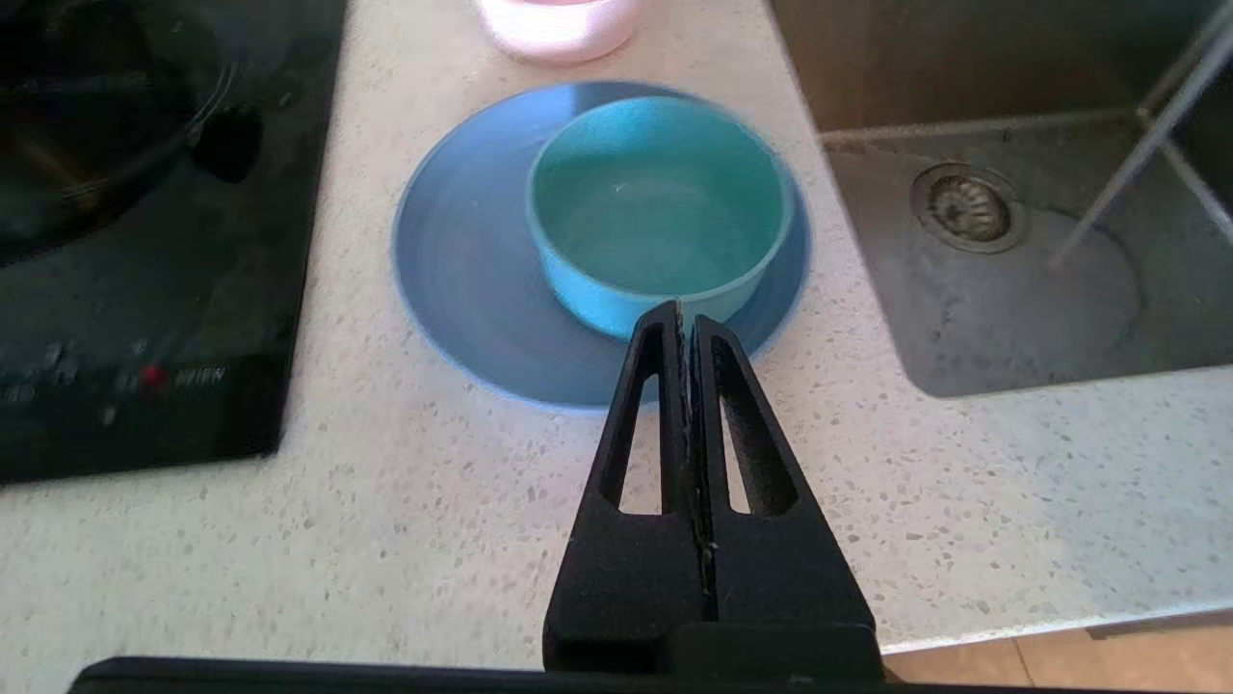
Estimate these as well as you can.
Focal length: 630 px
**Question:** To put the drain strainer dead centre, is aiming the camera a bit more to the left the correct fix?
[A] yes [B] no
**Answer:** [B]

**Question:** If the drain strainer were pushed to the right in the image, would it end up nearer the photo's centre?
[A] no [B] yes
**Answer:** [A]

